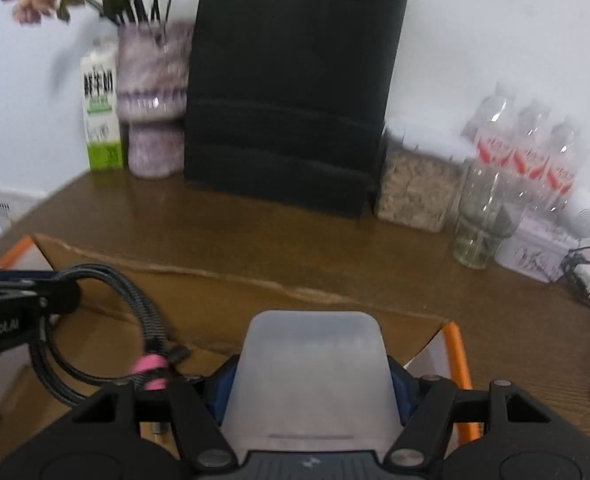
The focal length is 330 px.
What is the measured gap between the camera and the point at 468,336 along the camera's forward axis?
264 millimetres

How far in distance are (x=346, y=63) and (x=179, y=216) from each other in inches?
10.46

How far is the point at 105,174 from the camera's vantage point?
0.483 metres

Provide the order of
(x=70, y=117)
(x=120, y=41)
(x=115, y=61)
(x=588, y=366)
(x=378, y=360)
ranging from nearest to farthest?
(x=378, y=360) < (x=588, y=366) < (x=120, y=41) < (x=115, y=61) < (x=70, y=117)

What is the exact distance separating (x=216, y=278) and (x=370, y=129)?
0.843 feet

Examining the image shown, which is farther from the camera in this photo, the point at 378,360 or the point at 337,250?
the point at 337,250

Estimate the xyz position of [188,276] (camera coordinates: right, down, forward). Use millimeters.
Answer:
(-68, 22, 200)

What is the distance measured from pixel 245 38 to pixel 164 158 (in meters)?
0.217

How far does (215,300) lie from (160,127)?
1.116 ft

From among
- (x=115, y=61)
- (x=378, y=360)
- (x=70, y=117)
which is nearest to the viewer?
(x=378, y=360)

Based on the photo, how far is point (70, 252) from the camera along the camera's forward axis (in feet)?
0.696

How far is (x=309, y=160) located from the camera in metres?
0.395

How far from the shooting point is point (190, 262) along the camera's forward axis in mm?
317

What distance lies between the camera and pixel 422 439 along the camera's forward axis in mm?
56

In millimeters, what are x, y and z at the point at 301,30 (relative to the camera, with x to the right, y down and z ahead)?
(4, -242, 320)

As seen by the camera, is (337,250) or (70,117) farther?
(70,117)

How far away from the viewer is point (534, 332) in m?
0.274

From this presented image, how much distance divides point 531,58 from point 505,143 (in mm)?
151

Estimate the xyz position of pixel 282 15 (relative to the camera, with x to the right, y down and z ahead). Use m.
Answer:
(-0.019, -0.264, 0.317)

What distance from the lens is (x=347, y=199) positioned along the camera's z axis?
1.327 ft

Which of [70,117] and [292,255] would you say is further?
[70,117]

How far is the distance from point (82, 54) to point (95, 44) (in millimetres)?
150

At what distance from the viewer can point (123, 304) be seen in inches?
9.03
